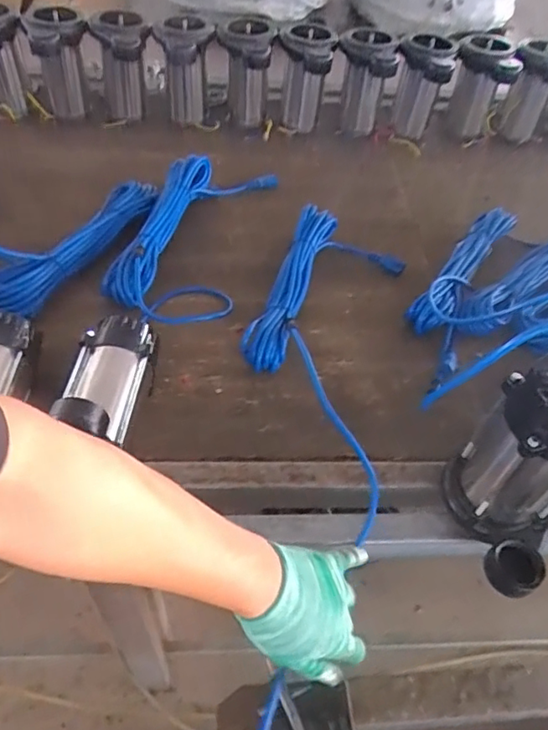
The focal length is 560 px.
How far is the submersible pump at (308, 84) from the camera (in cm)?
118.7
